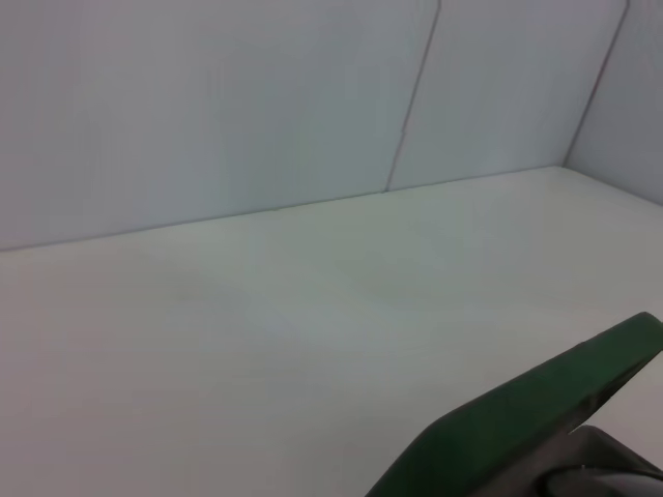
distance from the surface at (659,243) to the surface at (337,46) in centimeters? Roughly is fine. Leave out the unit.
=> 41
what is distance of the surface at (659,243) to the camera
Measure in centimeters. Roughly is fine. Leave out the unit.
=> 64
Relative to the camera, is the surface at (354,159) nearer than the surface at (219,335)?
=> no
How far does the surface at (89,58) lie from the point of view of this shot in centimeters? Roughly is fine. Leave out the unit.
=> 32
What is the depth value of the surface at (153,457) in centimeters? Roughly is fine. Leave out the unit.
=> 24
